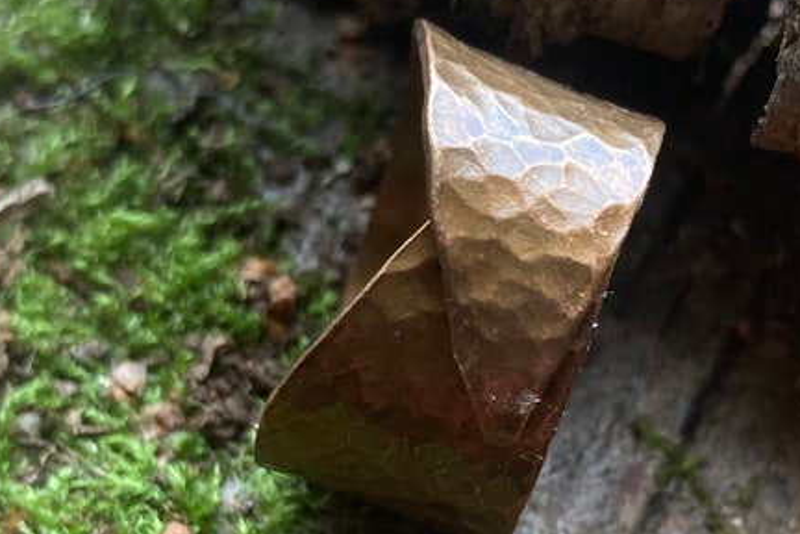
### what is distance of the small twig seen at column 8, row 204 to the camera
95 mm

### Along the viewing direction, how far away is the hammered copper ring?
80 mm

### How far does the camera sit from the surface at column 47, row 384?
93 mm

### What's the distance to the surface at column 104, row 121 from the camera position?
99 mm

### In this picture, how far from the camera is the surface at column 675, row 462?
96 mm

### What's the distance from my viewpoint to the surface at column 576, row 325?
81 mm

